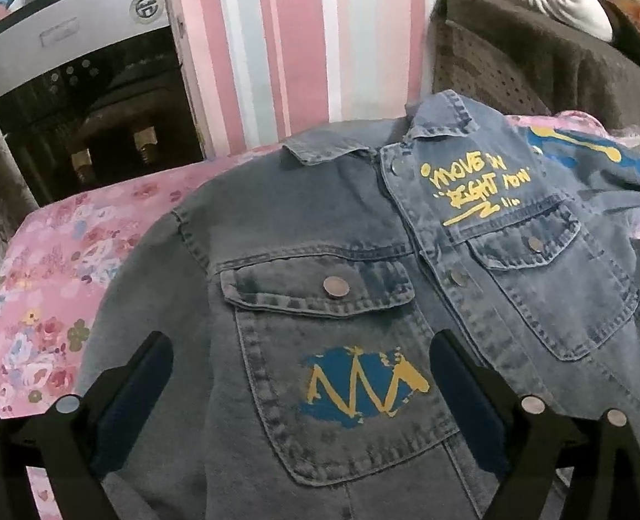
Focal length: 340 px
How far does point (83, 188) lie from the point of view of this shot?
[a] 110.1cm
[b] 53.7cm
[b] 53.7cm
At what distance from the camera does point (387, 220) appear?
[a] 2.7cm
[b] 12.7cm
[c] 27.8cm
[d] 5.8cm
[c] 27.8cm
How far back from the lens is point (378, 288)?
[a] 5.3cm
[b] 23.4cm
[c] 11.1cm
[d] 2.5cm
[b] 23.4cm
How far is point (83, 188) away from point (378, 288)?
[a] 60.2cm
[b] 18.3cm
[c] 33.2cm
[a] 60.2cm
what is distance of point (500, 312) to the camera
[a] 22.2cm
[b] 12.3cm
[a] 22.2cm
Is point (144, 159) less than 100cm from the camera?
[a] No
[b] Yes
[b] Yes
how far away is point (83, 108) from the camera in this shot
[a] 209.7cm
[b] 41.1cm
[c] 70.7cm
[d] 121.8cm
[b] 41.1cm
